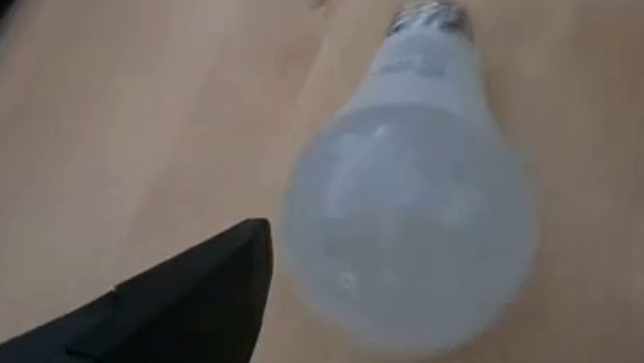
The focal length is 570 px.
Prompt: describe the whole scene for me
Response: A white frosted light bulb with a silvery screw base lies on a light brown, wood-like surface, base pointing toward the top of the image. A black gripper finger comes in from the lower left. The rest of the surface in view looks mostly clear.

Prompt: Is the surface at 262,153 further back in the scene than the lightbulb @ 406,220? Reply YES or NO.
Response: YES

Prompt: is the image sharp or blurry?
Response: Blurry, soft focus overall

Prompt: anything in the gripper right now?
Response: No, nothing visibly held

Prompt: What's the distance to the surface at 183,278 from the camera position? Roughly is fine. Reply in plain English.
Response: I'd say 3 inches.

